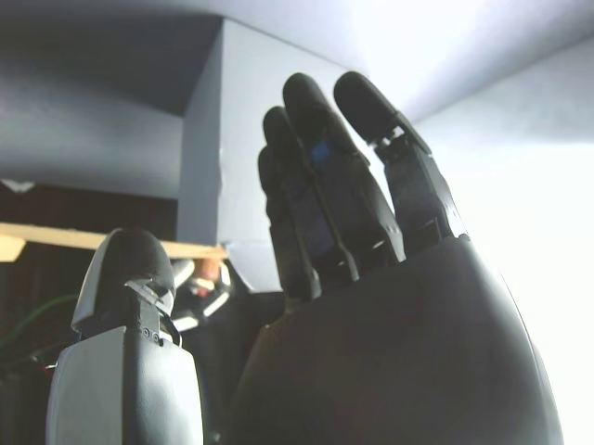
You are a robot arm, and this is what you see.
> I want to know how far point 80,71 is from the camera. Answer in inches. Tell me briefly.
Somewhere near 11.4 in.
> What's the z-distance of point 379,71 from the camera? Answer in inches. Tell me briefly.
11.4 in, roughly.
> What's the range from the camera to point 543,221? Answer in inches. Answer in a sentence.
It's about 10.2 in away.
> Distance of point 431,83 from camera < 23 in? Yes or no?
yes
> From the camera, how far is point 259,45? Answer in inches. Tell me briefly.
Depth: 9.4 in.
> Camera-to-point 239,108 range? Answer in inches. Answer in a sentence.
Its depth is about 8.8 in.
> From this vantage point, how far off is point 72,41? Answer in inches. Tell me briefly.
About 9.8 in.
